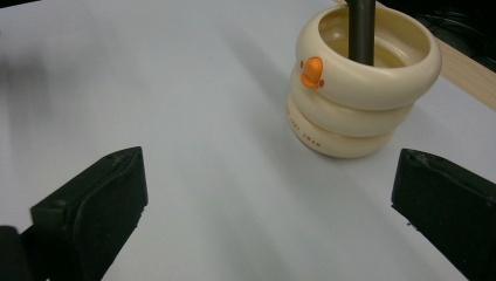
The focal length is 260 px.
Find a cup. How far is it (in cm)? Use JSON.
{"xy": [357, 88], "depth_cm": 16.3}
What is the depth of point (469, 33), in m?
1.40
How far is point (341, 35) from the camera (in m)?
0.21
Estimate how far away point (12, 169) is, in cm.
23.0
